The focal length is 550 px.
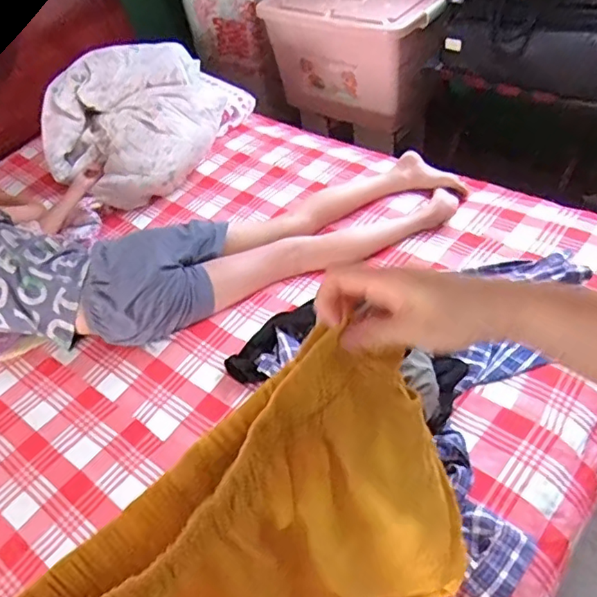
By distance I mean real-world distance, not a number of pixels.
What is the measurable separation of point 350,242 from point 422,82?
819 mm

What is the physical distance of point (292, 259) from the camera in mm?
1351

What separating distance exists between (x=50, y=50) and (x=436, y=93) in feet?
4.540

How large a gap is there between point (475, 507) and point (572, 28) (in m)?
1.286

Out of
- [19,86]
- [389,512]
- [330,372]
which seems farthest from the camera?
[19,86]

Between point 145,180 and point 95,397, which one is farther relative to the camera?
point 145,180

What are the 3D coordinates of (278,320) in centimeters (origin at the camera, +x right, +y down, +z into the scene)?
(-4.4, 4.7, 120.1)

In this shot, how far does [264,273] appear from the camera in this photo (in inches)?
52.94

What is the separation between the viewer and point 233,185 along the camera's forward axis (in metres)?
1.662

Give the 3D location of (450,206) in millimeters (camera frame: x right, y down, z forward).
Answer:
(387, -236, 1408)

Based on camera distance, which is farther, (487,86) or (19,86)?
(19,86)

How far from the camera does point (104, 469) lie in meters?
1.091

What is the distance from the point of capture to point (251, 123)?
72.72 inches

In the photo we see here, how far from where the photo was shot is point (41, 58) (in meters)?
1.993

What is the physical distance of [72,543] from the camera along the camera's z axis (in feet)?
3.268

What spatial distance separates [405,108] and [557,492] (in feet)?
4.693

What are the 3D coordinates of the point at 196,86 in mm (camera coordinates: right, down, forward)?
(-311, -644, 1681)

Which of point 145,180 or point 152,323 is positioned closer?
point 152,323

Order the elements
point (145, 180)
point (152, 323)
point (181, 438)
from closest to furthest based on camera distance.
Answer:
point (181, 438)
point (152, 323)
point (145, 180)

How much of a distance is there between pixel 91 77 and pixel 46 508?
1263 millimetres

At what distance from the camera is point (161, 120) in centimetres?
158.3

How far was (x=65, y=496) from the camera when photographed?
106.3 centimetres

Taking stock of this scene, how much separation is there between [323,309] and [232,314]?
3.103 ft
